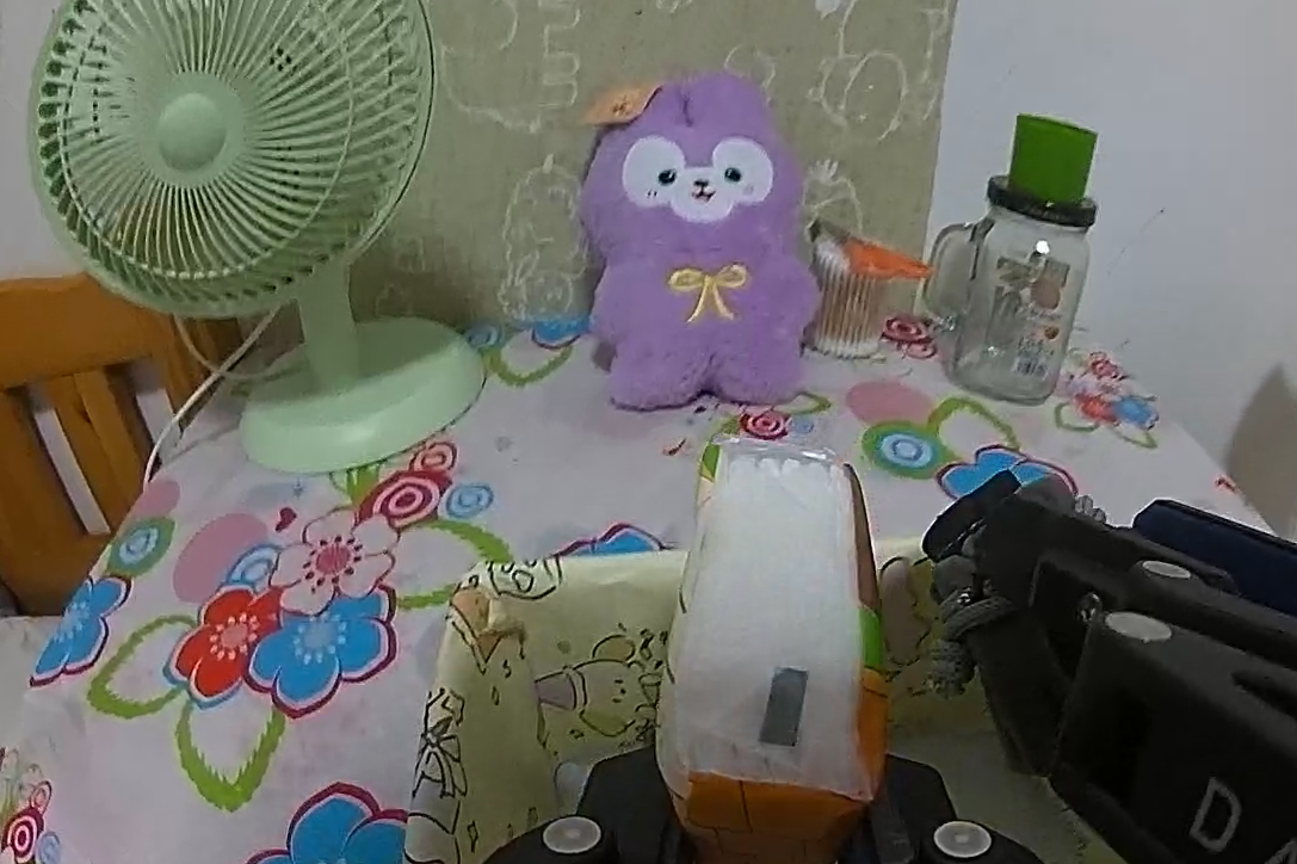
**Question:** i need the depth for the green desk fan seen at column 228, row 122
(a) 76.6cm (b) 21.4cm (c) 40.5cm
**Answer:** (b) 21.4cm

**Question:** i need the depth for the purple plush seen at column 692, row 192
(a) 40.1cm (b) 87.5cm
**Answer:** (a) 40.1cm

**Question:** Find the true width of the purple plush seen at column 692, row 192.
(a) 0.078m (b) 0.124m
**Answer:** (b) 0.124m

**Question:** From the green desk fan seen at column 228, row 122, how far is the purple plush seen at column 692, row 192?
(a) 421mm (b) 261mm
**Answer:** (b) 261mm

